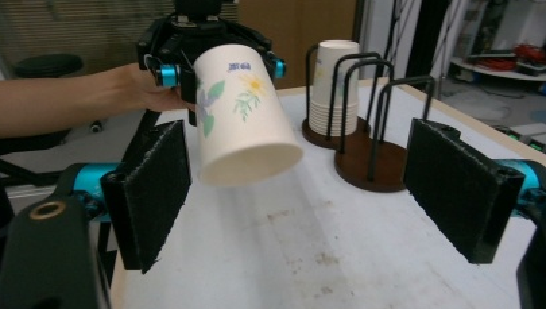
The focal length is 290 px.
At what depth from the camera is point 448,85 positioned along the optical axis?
2362 mm

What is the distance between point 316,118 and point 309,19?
139.2cm

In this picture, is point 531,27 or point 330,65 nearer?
point 330,65

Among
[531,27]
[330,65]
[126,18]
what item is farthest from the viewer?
[531,27]

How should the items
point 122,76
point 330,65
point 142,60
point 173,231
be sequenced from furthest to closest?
1. point 330,65
2. point 122,76
3. point 173,231
4. point 142,60

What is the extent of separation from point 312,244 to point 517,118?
2.198 m

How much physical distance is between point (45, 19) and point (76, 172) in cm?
260.8

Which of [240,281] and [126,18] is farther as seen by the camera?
[126,18]

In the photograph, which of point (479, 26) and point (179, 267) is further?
point (479, 26)

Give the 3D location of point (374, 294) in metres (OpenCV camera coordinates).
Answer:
(0.082, 0.114, 0.237)

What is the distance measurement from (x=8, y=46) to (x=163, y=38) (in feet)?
8.780

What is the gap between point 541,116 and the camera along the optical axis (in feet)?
6.073

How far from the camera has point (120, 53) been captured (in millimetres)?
2126

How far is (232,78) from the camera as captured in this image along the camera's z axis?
0.183 metres

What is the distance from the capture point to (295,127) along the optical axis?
48.3 cm

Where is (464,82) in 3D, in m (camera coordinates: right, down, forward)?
(1.582, -0.591, 2.399)

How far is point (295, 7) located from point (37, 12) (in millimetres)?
1785

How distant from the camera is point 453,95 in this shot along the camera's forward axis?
2.191 m

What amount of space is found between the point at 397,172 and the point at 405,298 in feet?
0.529

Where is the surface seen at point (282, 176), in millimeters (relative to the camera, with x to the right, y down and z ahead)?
(12, 27, 372)

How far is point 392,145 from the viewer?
409mm

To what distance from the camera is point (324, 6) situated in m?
1.630

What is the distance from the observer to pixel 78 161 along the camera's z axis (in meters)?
1.603
